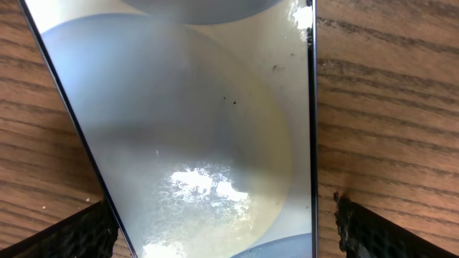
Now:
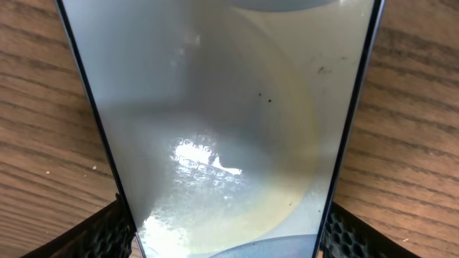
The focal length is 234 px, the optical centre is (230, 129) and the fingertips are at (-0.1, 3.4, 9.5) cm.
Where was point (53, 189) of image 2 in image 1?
[49, 224]
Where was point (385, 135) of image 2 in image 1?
[352, 151]
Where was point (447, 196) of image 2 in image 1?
[422, 205]
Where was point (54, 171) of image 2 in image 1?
[50, 206]
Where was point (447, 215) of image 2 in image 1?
[427, 224]
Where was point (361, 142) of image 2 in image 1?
[332, 159]
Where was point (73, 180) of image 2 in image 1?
[68, 214]
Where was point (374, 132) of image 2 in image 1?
[342, 149]
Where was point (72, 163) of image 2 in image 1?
[67, 196]
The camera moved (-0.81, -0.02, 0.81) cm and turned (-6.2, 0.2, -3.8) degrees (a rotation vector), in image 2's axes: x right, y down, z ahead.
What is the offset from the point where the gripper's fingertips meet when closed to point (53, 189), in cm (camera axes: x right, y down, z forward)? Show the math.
Same point in image 1: (49, 224)
Lens distortion: small
Without the rotation = (49, 224) rotated by (6.2, -0.2, 3.8) degrees = (49, 184)
Shift in y = 184 - 189 = -5 px, too small to triangulate
Estimated depth: about 9.6 cm
Right of the camera = (x - centre x) * depth / focal length = (53 - 230) * 9.6 / 234 = -7.3 cm
Down from the camera = (y - centre y) * depth / focal length = (189 - 129) * 9.6 / 234 = 2.5 cm
Offset = (right, down, depth) - fingertips = (-7.3, 2.5, 9.6) - (-0.1, 3.4, 9.5) = (-7.2, -0.9, 0.1) cm
Between the fingers? no
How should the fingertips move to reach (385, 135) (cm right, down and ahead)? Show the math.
Same point in image 1: (352, 151)
Lens distortion: small
Without the rotation = (352, 151) rotated by (6.2, -0.2, 3.8) degrees = (349, 134)
Shift in x = 349 - 385 = -36 px
Pixels from centre = 349 - 230 = 119 px
Depth = (focal length * move right - pixels from centre * move ahead) / shift = (234 * (-0.81) - 119 * 0.81) / (-36) = (-189.54 - 96.39) / (-36) = -285.93 / (-36) = 7.9 cm
Right of the camera = (x - centre x) * depth / focal length = (385 - 230) * 7.9 / 234 = 5.2 cm
Down from the camera = (y - centre y) * depth / focal length = (135 - 129) * 7.9 / 234 = 0.2 cm
Offset = (right, down, depth) - fingertips = (5.2, 0.2, 7.9) - (-0.1, 3.4, 9.5) = (5.3, -3.2, -1.6) cm
Between the fingers? no
